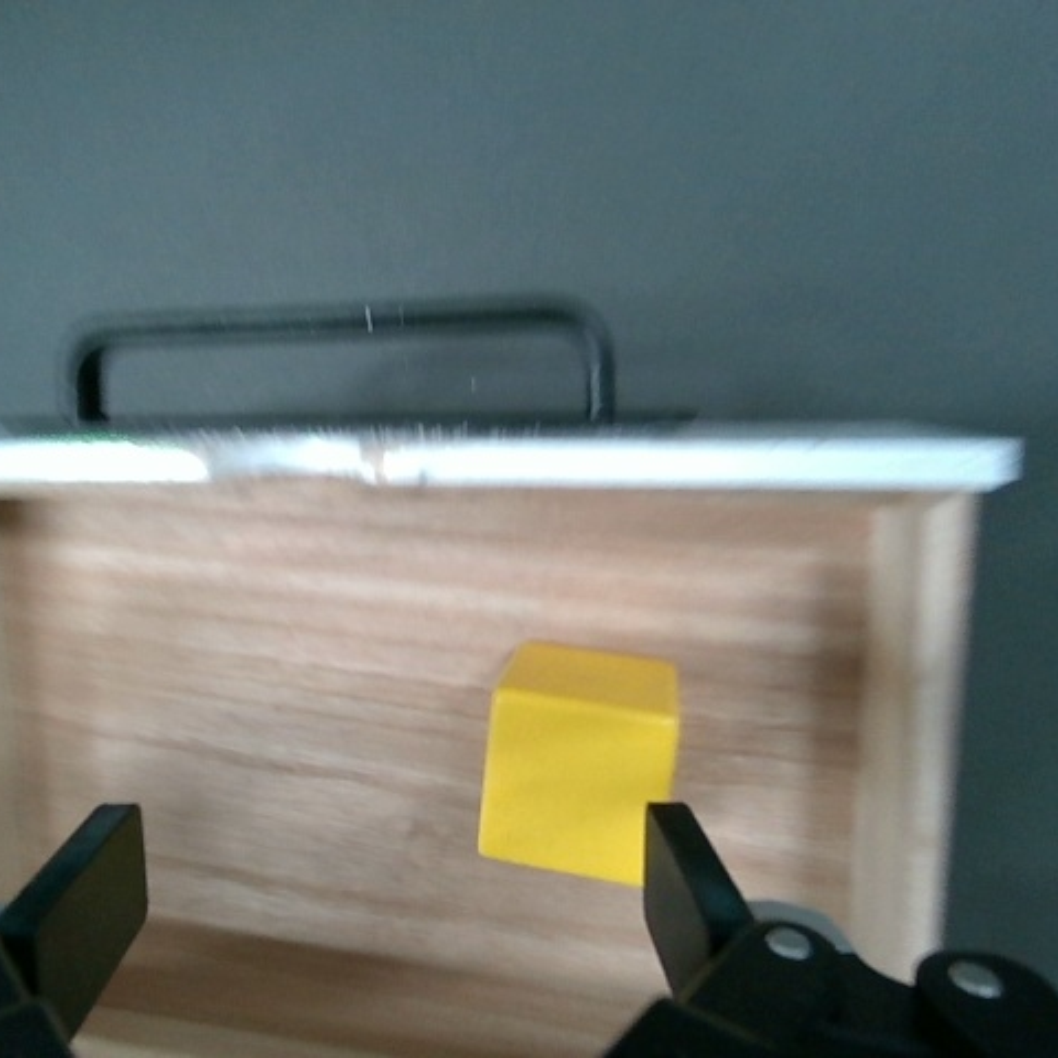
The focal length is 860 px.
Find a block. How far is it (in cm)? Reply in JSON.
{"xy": [585, 761], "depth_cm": 20.5}
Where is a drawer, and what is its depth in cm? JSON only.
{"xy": [384, 459], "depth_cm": 19.9}
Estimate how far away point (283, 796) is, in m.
0.29
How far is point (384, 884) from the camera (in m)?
0.29
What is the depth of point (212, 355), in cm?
38.7
